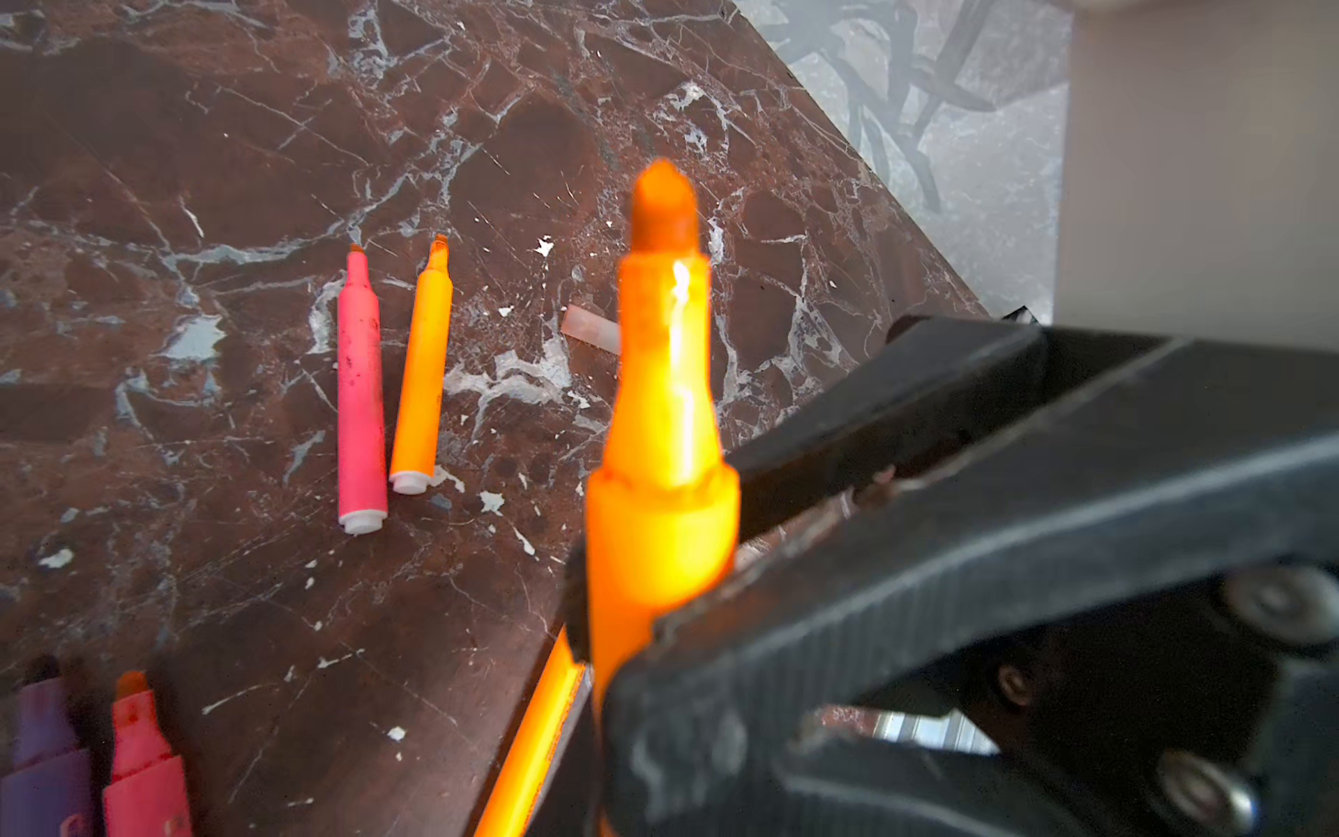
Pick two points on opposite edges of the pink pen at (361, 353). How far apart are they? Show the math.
Real size ≈ 12.0 cm
Opposite edges: (361, 249), (363, 533)
Size in pixels = sqrt((363 - 361)^2 + (533 - 249)^2) = 284 px
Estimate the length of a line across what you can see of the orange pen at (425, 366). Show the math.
Real size ≈ 12.1 cm
Opposite edges: (408, 494), (444, 236)
Size in pixels = sqrt((444 - 408)^2 + (494 - 236)^2) = 260 px
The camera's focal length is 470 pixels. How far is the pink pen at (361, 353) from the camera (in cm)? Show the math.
Distance = focal length * real size / size in pixels = 470 * 12.0 / 284 = 19.9 cm
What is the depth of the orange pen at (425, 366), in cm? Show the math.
Distance = focal length * real size / size in pixels = 470 * 12.1 / 260 = 21.9 cm
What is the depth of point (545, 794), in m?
0.065
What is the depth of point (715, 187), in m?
0.371
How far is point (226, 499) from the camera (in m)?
0.168
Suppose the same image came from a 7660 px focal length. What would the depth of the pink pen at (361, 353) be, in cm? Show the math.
Distance = focal length * real size / size in pixels = 7660 * 12.0 / 284 = 323.7 cm
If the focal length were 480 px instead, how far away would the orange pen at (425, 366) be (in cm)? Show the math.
Distance = focal length * real size / size in pixels = 480 * 12.1 / 260 = 22.3 cm
